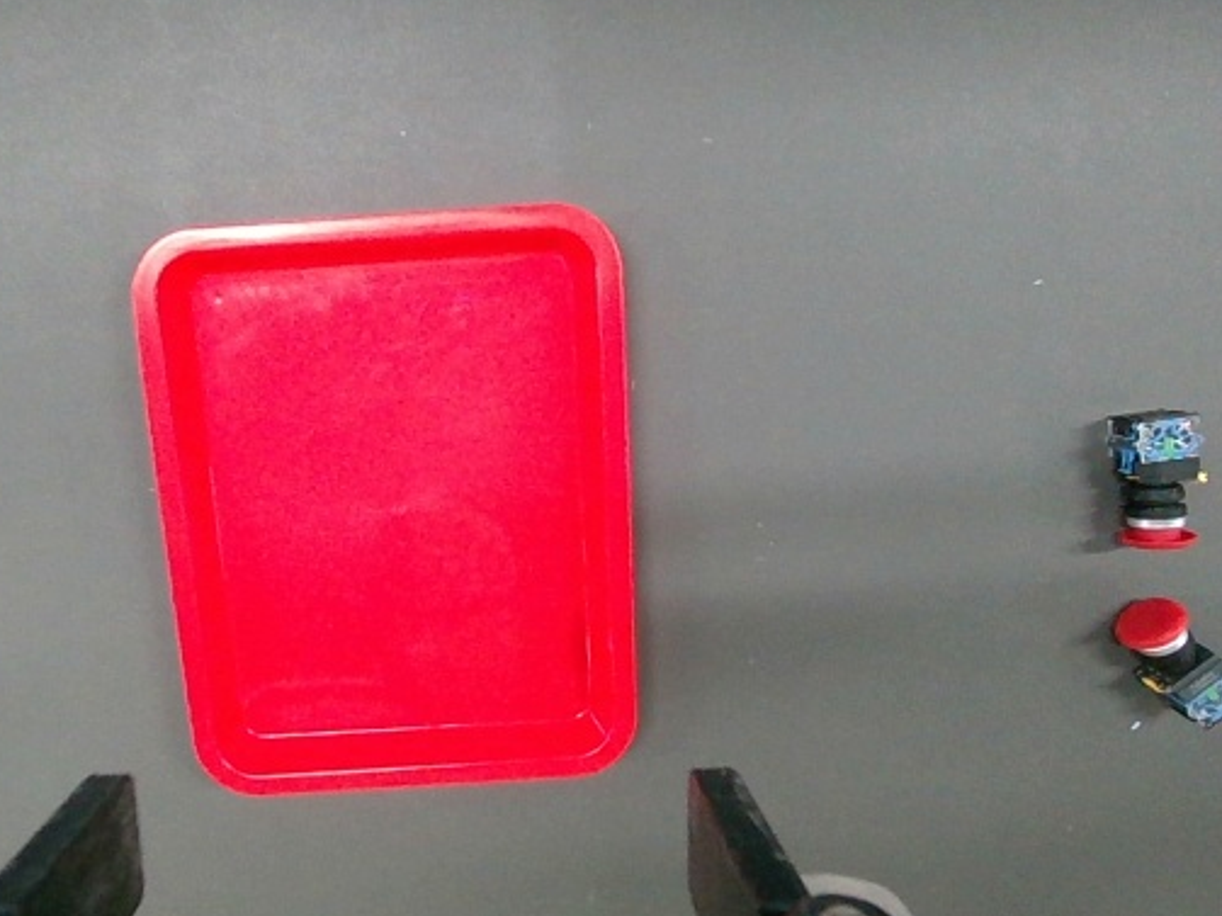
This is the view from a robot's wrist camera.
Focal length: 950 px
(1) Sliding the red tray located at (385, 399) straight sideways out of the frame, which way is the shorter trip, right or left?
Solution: Left.
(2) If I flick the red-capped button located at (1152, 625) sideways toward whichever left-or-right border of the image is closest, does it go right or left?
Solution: Right.
